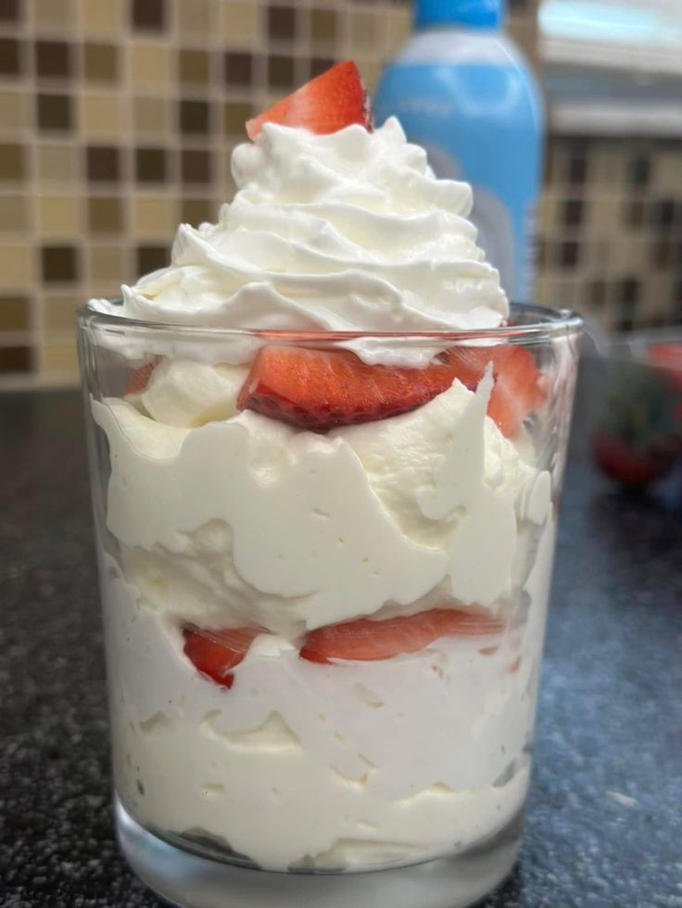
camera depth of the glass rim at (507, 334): 9 inches
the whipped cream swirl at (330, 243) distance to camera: 9 inches
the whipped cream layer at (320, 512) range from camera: 9 inches
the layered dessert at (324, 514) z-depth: 9 inches
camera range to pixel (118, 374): 9 inches
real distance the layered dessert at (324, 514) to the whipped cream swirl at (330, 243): 2 inches
